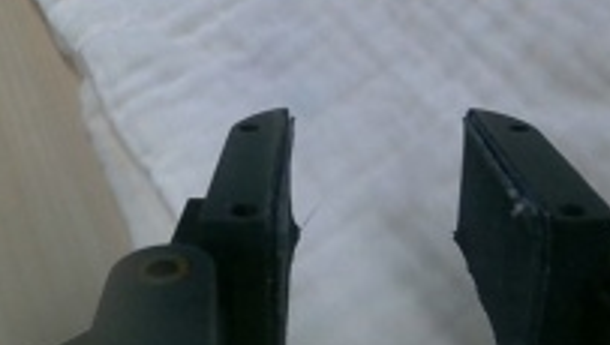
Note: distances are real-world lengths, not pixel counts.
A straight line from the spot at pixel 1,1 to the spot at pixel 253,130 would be 15.8 cm long.
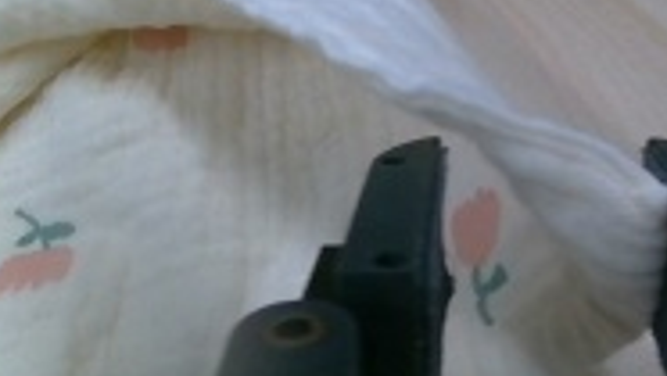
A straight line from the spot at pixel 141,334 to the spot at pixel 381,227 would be 7.8 cm long.
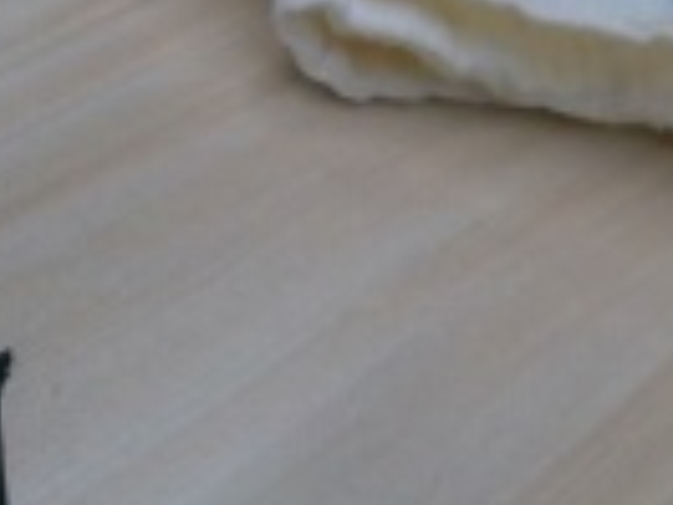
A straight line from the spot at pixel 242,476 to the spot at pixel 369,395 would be 2.5 cm long.
